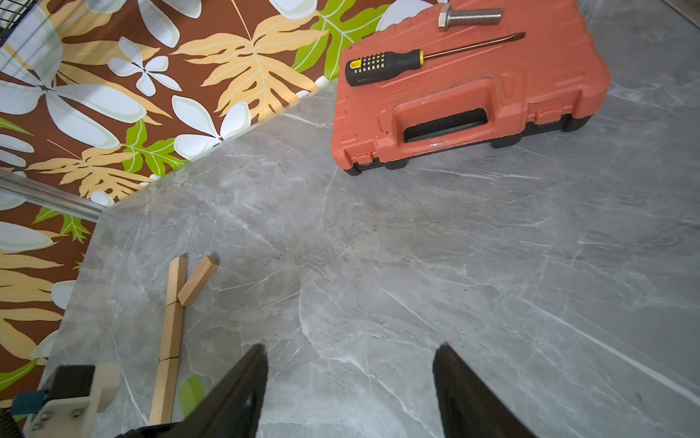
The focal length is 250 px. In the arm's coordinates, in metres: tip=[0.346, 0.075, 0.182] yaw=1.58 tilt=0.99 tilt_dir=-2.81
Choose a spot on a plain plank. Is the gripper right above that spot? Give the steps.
Plain plank: pixel (207, 266)
Going straight down, the gripper lands at: (428, 352)
Error right in the image ≈ -0.323 m
Error up in the image ≈ 0.110 m
Image right, in the arm's axes = (cos(yaw), sin(yaw)) = (cos(1.58), sin(1.58)) = (-0.009, 1.000)
Image up, in the arm's axes = (-sin(yaw), cos(yaw)) = (-1.000, -0.009)
Move = error right × image right + error up × image up = -0.323 × (-0.009, 1.000) + 0.110 × (-1.000, -0.009) = (-0.107, -0.324) m
Goal = tip + move = (0.346, 0.075) + (-0.107, -0.324) = (0.239, -0.249) m
Length of the move = √((-0.107)² + (-0.324)²) = 0.341 m
Lined up (within 0.02 m)? 0.341 ≥ 0.02, so no
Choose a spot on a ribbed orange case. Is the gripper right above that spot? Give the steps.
Ribbed orange case: pixel (538, 81)
Going straight down, the gripper lands at: (428, 352)
Error right in the image ≈ 0.136 m
Error up in the image ≈ 0.209 m
Image right, in the arm's axes = (cos(yaw), sin(yaw)) = (cos(1.58), sin(1.58)) = (-0.009, 1.000)
Image up, in the arm's axes = (-sin(yaw), cos(yaw)) = (-1.000, -0.009)
Move = error right × image right + error up × image up = 0.136 × (-0.009, 1.000) + 0.209 × (-1.000, -0.009) = (-0.210, 0.134) m
Goal = tip + move = (0.346, 0.075) + (-0.210, 0.134) = (0.136, 0.209) m
Length of the move = √((-0.210)² + 0.134²) = 0.249 m
Lined up (within 0.02 m)? 0.249 ≥ 0.02, so no
